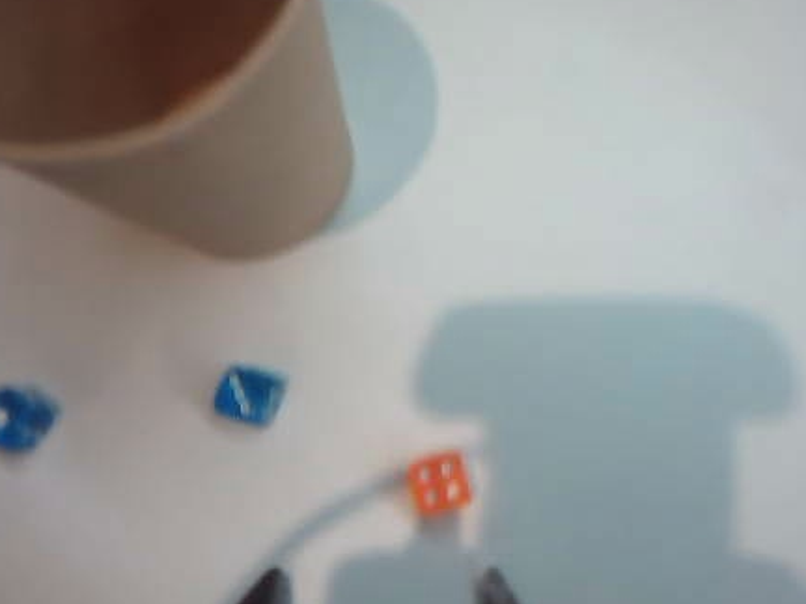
The vector from the different color @ (441, 487) to the tan paper cup @ (118, 36) has a length of 5 inches.
